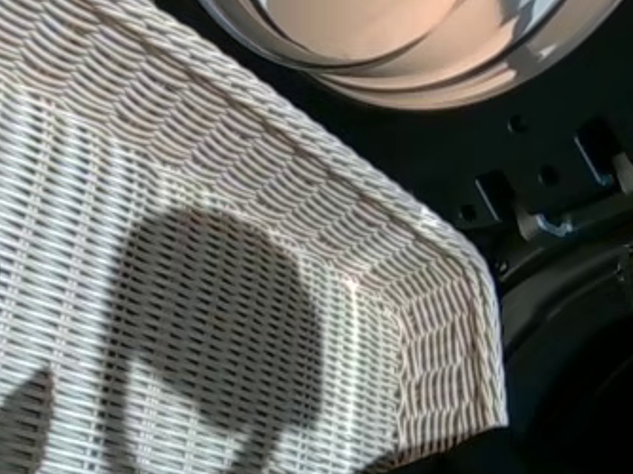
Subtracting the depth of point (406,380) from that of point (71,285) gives -0.162 m.
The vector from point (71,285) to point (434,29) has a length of 0.220 m.
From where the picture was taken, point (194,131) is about 0.331 m away.
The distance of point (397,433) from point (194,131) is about 0.231 m.
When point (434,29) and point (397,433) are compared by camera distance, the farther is point (397,433).
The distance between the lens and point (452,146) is 0.434 m.
